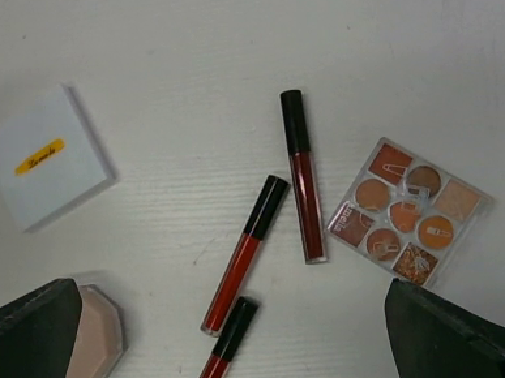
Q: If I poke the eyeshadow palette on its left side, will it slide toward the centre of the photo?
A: no
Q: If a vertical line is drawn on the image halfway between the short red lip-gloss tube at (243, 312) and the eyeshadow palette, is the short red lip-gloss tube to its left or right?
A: left
